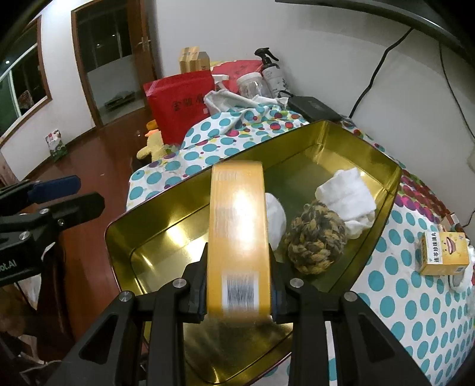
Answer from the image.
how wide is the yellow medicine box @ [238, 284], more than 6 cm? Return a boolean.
false
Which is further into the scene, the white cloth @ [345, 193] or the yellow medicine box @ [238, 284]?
The white cloth, by depth.
